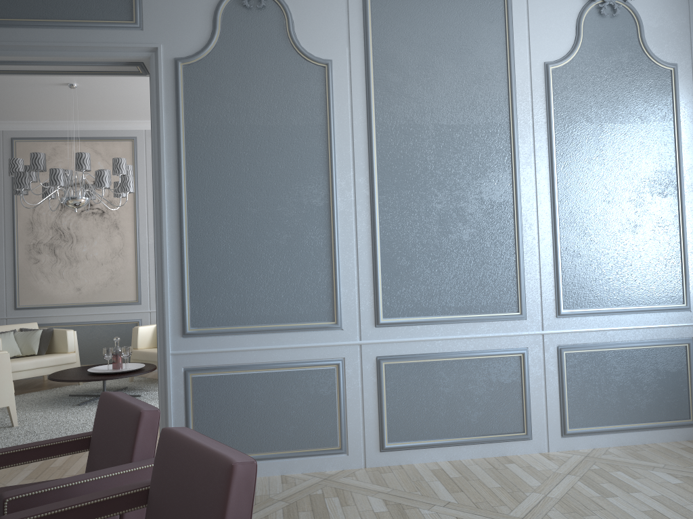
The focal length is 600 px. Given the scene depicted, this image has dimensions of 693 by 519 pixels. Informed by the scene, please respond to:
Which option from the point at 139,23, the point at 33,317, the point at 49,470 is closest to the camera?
the point at 139,23

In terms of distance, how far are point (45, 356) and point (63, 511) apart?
4.56 metres

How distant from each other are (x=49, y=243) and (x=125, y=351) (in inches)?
80.2

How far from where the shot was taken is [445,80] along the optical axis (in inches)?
130

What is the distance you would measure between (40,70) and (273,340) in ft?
6.29

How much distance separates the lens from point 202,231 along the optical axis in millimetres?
3098

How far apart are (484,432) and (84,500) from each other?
223 centimetres

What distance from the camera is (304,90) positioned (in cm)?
320

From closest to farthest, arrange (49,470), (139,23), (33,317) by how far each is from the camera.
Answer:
(139,23) < (49,470) < (33,317)

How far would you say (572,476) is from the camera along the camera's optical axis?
2934mm

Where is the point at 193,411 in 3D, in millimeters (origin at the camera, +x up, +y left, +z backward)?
(-833, 783, -3065)

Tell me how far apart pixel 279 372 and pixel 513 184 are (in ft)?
5.37

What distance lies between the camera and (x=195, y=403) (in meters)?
3.06

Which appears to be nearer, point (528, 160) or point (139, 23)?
point (139, 23)

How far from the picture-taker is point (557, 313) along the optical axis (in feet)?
11.0

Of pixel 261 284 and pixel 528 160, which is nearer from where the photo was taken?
pixel 261 284

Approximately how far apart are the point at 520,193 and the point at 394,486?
1696mm

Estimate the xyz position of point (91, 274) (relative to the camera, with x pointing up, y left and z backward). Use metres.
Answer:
(-0.27, 2.76, -6.48)

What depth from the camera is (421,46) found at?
10.8 feet

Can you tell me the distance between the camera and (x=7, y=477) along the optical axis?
3.24m

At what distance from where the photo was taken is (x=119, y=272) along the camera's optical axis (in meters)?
6.52

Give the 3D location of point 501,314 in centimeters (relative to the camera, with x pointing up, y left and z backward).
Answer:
(-36, -85, -330)
